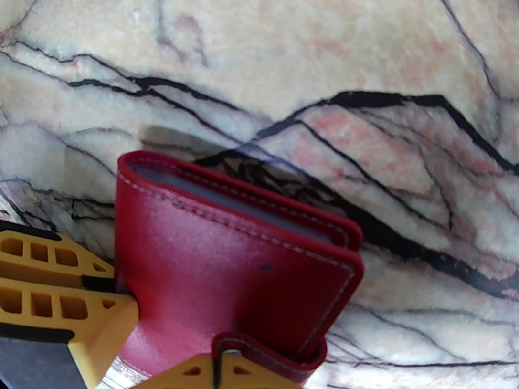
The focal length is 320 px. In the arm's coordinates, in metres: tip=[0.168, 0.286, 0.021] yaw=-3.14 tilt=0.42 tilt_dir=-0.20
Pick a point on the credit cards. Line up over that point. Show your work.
Credit cards: at (249, 212)
Spot straight below the gripper: (228, 339)
Gap right in the image ≈ 0.001 m
Gap up in the image ≈ 0.040 m
Image right, in the arm's axes = (cos(yaw), sin(yaw)) = (cos(-3.14), sin(-3.14)) = (-1.000, -0.002)
Image up, in the arm's axes = (-sin(yaw), cos(yaw)) = (0.002, -1.000)
Move = gap right × image right + gap up × image up = 0.001 × (-1.000, -0.002) + 0.040 × (0.002, -1.000) = (-0.001, -0.040) m
New position = tip + move = (0.168, 0.286) + (-0.001, -0.040) = (0.167, 0.246) m
Length of the move = √((-0.001)² + (-0.040)²) = 0.040 m
Lined up to begin with (within 0.02 m)? 0.040 ≥ 0.02, so no
